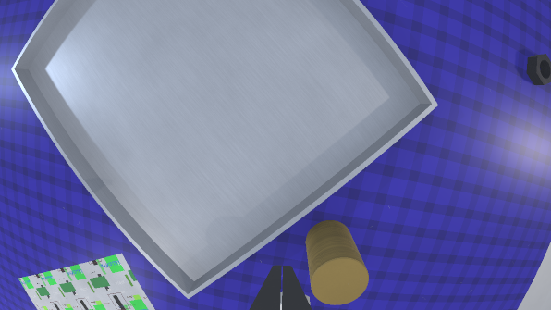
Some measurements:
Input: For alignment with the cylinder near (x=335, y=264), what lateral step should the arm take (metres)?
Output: That's 0.030 metres to the right.
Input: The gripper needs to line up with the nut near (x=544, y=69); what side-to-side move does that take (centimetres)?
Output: Best guess: 23.8 centimetres to the right.
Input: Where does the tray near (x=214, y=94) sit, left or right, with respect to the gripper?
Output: Easy: left.
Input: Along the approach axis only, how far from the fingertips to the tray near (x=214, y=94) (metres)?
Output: 0.094 metres in the pointing direction.
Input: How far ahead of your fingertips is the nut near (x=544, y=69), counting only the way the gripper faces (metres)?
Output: Looks like 0.089 metres.
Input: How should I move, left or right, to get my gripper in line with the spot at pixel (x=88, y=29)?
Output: Left, that's it.
